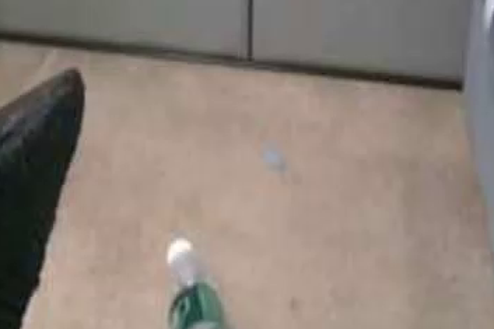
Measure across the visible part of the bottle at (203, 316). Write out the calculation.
Physical span ≈ 5.8 cm
Edge pixels: (169, 325), (222, 312)
Apparent span = sqrt((222 - 169)^2 + (325 - 312)^2) = 55 px
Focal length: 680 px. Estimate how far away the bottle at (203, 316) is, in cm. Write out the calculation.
Depth = focal length * physical span / apparent span = 680 * 5.8 / 55 = 71.7 cm
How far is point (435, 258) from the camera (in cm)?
92.6
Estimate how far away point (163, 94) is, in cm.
119.5
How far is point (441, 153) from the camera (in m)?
1.139
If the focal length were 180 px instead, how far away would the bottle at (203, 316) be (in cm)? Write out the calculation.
Depth = focal length * physical span / apparent span = 180 * 5.8 / 55 = 19.0 cm
